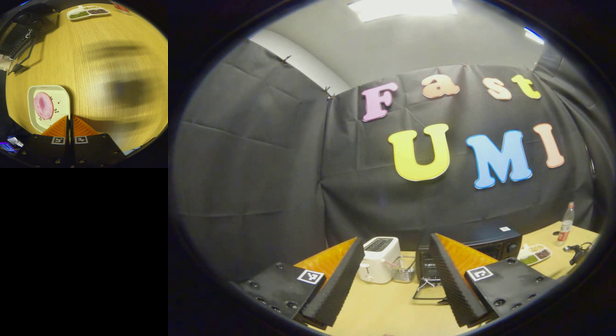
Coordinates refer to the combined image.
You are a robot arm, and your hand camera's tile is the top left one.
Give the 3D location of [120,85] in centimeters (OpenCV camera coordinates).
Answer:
(6.3, 0.3, 11.9)

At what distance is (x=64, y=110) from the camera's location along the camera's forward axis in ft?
0.484

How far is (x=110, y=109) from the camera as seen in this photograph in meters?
0.121

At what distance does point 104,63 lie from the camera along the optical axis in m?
0.132

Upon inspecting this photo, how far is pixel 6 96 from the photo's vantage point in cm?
36.8

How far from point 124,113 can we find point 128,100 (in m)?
0.027

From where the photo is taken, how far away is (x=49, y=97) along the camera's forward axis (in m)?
0.163

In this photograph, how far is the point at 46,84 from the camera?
0.177m

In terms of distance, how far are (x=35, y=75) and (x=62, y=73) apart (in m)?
0.113

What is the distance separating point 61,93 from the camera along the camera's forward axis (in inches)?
6.08

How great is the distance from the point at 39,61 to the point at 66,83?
138 mm

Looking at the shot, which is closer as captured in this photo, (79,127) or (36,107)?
(79,127)

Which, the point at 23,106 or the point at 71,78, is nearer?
the point at 71,78

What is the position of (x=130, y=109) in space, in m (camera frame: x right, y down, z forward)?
(0.086, 0.050, 0.107)

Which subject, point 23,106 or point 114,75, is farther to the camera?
point 23,106

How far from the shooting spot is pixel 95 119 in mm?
128

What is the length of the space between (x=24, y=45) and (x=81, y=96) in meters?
0.303
